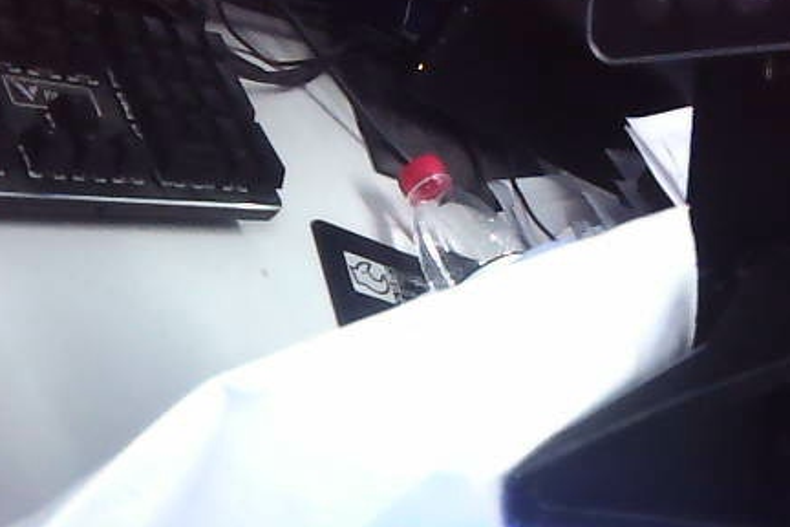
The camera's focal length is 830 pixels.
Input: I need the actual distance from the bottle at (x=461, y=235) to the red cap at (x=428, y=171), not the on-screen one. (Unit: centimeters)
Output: approx. 5.0 centimeters
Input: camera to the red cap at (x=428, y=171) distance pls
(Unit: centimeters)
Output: approx. 52.6 centimeters
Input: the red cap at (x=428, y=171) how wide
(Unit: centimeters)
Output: approx. 3.1 centimeters
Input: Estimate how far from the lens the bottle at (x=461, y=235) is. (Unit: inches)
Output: approx. 21.7 inches
